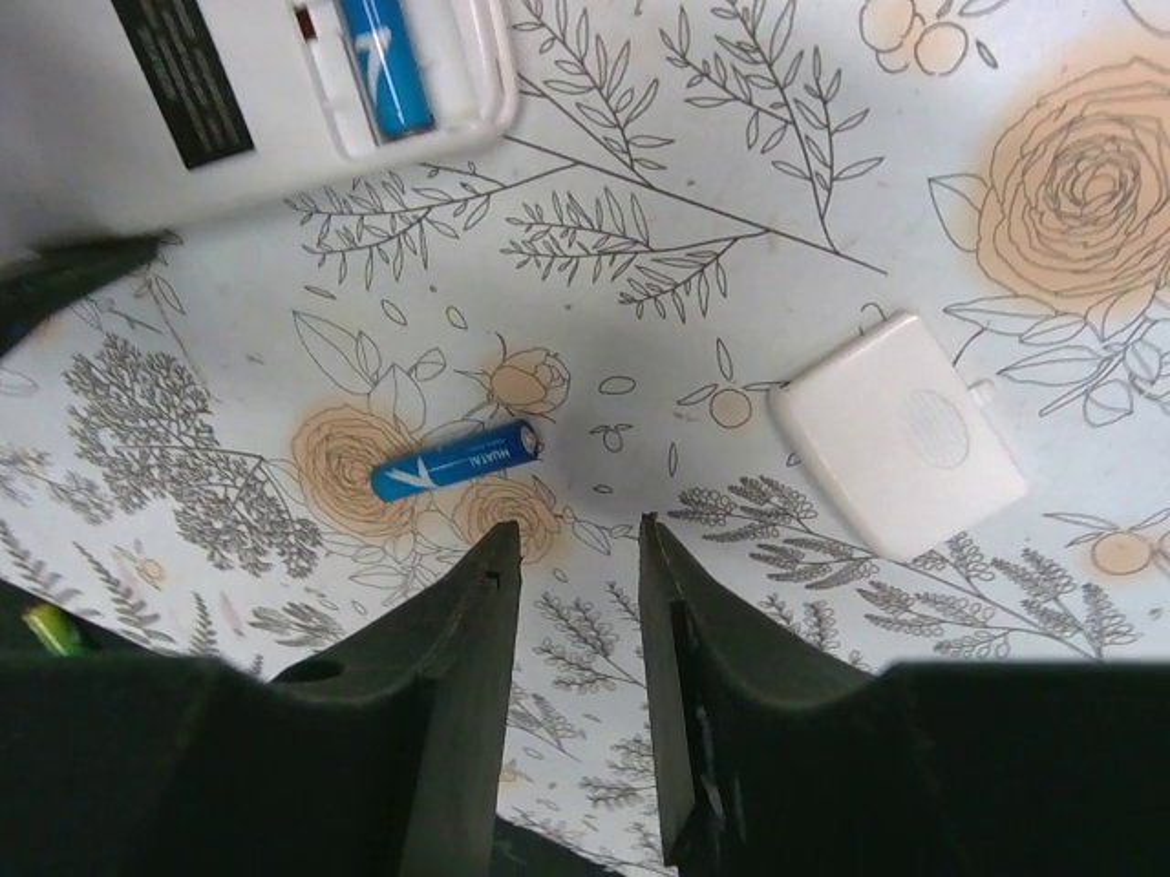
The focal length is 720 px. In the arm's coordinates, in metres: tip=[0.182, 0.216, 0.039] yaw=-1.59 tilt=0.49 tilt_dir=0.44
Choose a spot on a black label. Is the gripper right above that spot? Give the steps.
Black label: pixel (169, 31)
Going straight down, the gripper lands at: (606, 479)
Gap right in the picture: about -0.079 m
Gap up in the picture: about 0.095 m
Picture right, in the arm's axes = (cos(yaw), sin(yaw)) = (cos(-1.59), sin(-1.59)) = (-0.019, -1.000)
Picture up, in the arm's axes = (-sin(yaw), cos(yaw)) = (1.000, -0.019)
Move = gap right * picture right + gap up * picture up = -0.079 * (-0.019, -1.000) + 0.095 * (1.000, -0.019) = (0.097, 0.077) m
Target = tip + move = (0.182, 0.216) + (0.097, 0.077) = (0.279, 0.293) m
Length of the move = sqrt(0.097^2 + 0.077^2) = 0.124 m
Lined up (within 0.02 m)? 0.124 >= 0.02, so no
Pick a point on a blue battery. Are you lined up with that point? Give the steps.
Blue battery: pixel (509, 446)
Going straight down, the gripper lands at: (606, 479)
Gap right in the picture: about -0.021 m
Gap up in the picture: about 0.010 m
Picture right, in the arm's axes = (cos(yaw), sin(yaw)) = (cos(-1.59), sin(-1.59)) = (-0.019, -1.000)
Picture up, in the arm's axes = (-sin(yaw), cos(yaw)) = (1.000, -0.019)
Move = gap right * picture right + gap up * picture up = -0.021 * (-0.019, -1.000) + 0.010 * (1.000, -0.019) = (0.010, 0.021) m
Target = tip + move = (0.182, 0.216) + (0.010, 0.021) = (0.192, 0.237) m
Length of the move = sqrt(0.010^2 + 0.021^2) = 0.023 m
Lined up (within 0.02 m)? 0.023 >= 0.02, so no
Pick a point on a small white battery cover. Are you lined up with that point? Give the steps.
Small white battery cover: pixel (883, 421)
Going straight down, the gripper lands at: (606, 479)
Gap right in the picture: about 0.060 m
Gap up in the picture: about 0.023 m
Picture right, in the arm's axes = (cos(yaw), sin(yaw)) = (cos(-1.59), sin(-1.59)) = (-0.019, -1.000)
Picture up, in the arm's axes = (-sin(yaw), cos(yaw)) = (1.000, -0.019)
Move = gap right * picture right + gap up * picture up = 0.060 * (-0.019, -1.000) + 0.023 * (1.000, -0.019) = (0.022, -0.060) m
Target = tip + move = (0.182, 0.216) + (0.022, -0.060) = (0.204, 0.156) m
Length of the move = sqrt(0.022^2 + (-0.060)^2) = 0.064 m
Lined up (within 0.02 m)? 0.064 >= 0.02, so no
